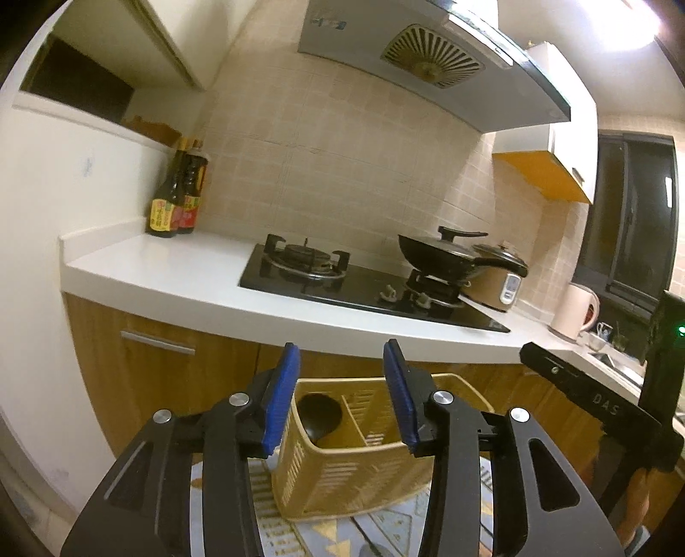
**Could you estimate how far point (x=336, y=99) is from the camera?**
80 centimetres

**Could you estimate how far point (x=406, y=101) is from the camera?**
85 centimetres

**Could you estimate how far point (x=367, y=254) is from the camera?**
102 centimetres

